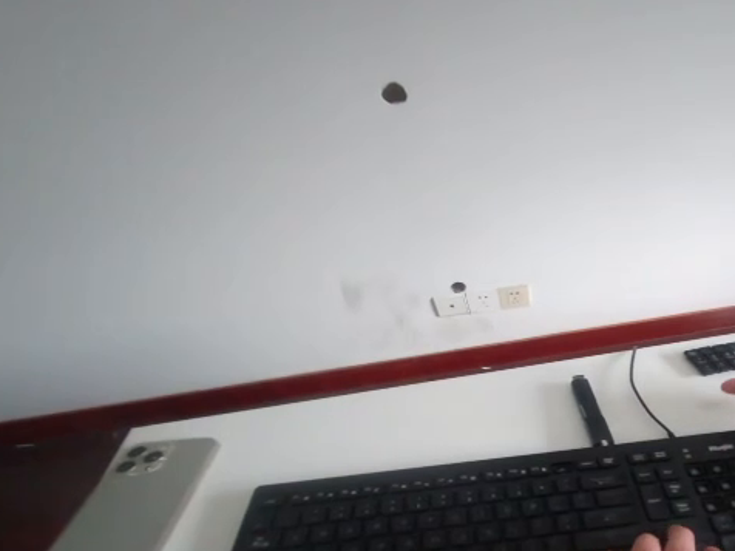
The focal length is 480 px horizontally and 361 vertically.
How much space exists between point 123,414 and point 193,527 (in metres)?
1.40

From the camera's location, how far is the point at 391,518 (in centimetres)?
33.6

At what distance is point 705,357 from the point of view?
1.340 ft

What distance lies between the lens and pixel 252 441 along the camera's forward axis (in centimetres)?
49.0

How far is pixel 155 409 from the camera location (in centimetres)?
159.7

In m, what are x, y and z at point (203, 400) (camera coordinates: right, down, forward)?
(-0.439, 0.460, 1.525)

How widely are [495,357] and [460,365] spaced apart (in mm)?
123

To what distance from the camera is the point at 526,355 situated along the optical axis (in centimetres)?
136.8

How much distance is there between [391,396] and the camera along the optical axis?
494 mm

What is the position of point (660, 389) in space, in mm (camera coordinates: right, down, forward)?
(262, 131, 385)

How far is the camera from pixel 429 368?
1.39 meters

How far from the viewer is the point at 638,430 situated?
344 millimetres

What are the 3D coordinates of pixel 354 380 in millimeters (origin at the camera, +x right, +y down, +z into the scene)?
(-51, 367, 1374)

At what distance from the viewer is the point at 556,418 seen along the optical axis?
39.5 centimetres
